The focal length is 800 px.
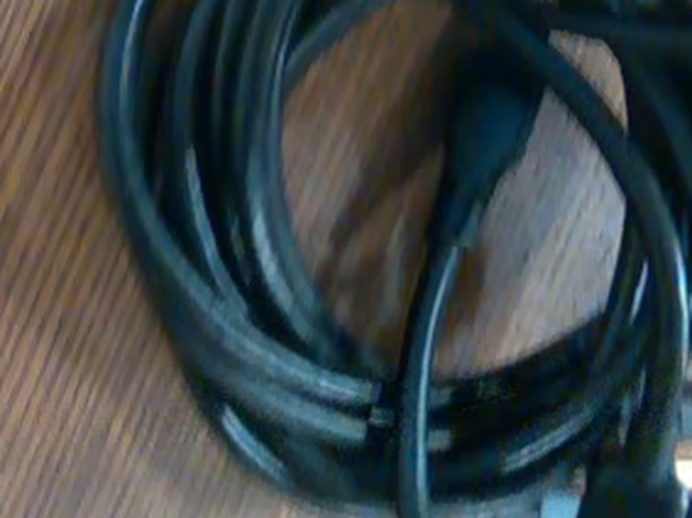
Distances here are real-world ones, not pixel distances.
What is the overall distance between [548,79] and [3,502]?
0.373 feet

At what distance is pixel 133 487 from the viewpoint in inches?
5.36

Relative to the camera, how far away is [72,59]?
4.77 inches

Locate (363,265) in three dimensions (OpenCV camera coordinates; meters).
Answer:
(0.003, 0.001, 0.149)

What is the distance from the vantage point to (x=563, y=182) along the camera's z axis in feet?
0.547

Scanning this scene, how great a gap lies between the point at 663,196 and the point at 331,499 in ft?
0.247

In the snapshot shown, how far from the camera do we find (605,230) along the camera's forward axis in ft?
0.569

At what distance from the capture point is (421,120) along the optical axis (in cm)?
15.0

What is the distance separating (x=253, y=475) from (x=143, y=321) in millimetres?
36

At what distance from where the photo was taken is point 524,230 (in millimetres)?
164

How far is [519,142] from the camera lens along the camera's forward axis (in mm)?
148

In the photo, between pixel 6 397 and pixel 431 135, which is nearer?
pixel 6 397

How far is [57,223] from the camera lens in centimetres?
12.4

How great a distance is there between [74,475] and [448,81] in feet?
0.317

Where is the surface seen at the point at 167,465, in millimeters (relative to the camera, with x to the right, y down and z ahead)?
(-31, 36, 138)

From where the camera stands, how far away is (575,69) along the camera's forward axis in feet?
0.441

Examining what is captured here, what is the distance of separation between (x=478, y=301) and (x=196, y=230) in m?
0.065

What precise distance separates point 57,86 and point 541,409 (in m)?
0.098

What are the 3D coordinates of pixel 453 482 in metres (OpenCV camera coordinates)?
(0.018, 0.038, 0.138)
